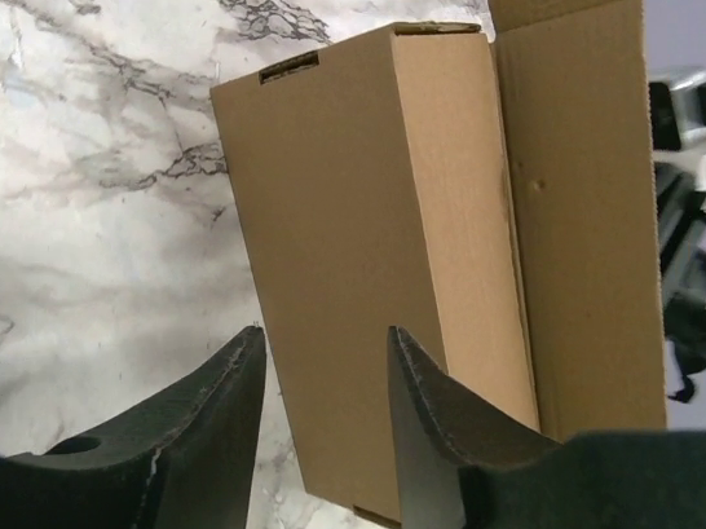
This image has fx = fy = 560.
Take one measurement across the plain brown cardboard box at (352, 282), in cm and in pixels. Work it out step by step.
Actual size ≈ 10.2 cm
Endpoints: (262, 303), (514, 245)
Size in the image = sqrt((514 - 262)^2 + (303 - 245)^2) = 259 px
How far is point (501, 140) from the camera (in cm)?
19.7
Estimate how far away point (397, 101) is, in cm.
15.8
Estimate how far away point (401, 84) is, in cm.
15.6
